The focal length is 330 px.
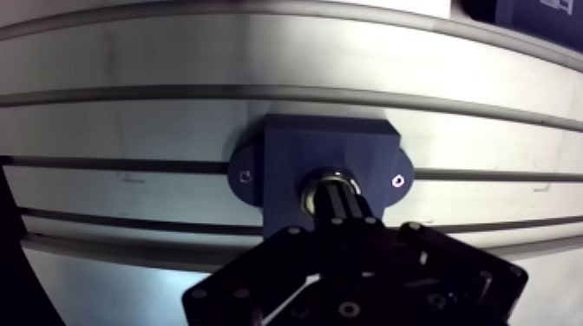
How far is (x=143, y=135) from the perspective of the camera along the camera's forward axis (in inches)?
7.78

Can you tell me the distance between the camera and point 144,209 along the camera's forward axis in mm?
225

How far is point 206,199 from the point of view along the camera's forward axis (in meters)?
0.221

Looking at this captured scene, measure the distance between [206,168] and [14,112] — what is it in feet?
0.510

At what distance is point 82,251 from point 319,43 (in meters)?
0.239

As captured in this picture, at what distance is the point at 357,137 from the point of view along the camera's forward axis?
17.7 cm

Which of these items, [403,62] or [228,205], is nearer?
[403,62]

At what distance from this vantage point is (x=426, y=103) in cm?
19.5

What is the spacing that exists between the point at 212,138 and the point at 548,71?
243 mm

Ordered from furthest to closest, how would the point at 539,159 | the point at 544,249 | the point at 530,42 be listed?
the point at 544,249 → the point at 539,159 → the point at 530,42

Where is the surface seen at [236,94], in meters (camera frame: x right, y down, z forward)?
(-0.025, -0.042, 0.191)

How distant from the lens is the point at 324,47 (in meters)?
0.175

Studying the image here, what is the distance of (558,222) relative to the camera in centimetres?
24.7

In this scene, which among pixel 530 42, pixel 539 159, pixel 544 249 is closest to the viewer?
pixel 530 42

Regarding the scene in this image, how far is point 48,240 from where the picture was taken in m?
0.237

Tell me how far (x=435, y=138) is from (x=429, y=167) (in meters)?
0.022

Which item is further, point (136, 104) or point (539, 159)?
point (539, 159)

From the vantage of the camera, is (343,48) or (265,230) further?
(265,230)

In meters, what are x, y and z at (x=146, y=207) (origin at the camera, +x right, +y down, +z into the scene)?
(-0.095, 0.030, 0.224)

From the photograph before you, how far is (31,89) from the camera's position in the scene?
178mm

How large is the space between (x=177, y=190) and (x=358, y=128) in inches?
4.89

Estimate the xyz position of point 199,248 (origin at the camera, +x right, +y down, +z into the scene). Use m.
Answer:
(-0.061, 0.062, 0.243)

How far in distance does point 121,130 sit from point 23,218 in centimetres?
15.1
